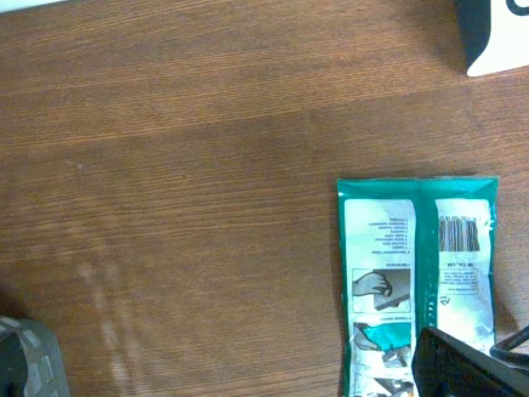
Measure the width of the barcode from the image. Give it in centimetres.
The width of the barcode is 3.4 cm.
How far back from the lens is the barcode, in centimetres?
The barcode is at a depth of 34.5 cm.
